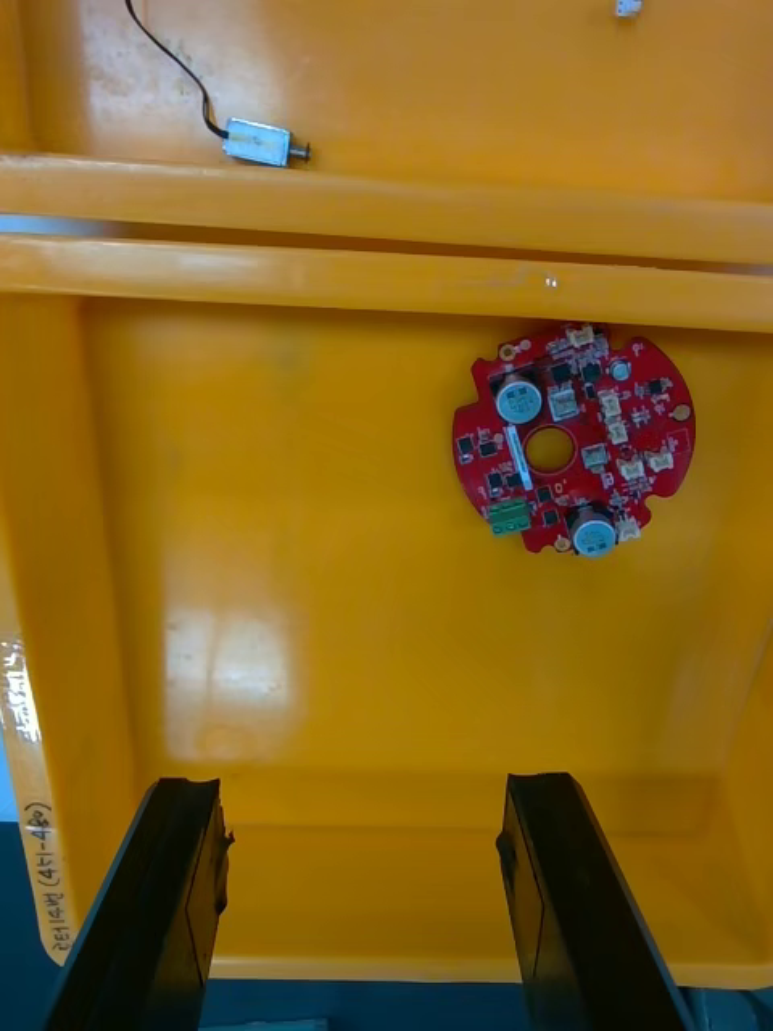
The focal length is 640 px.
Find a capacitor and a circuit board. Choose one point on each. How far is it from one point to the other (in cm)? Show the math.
Capacitor: at (516, 398), depth ≈ 22.6 cm
Circuit board: at (628, 424), depth ≈ 24.0 cm
Gap in the image plane ≈ 4.7 cm
Depth gap = 24.0 − 22.6 = 1.4 cm
Straight-line distance = √(gap in the image plane² + depth gap²) = √(4.7² + 1.4²) = 4.9 cm
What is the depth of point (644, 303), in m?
0.174
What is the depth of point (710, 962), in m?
0.283
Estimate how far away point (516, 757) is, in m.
0.317
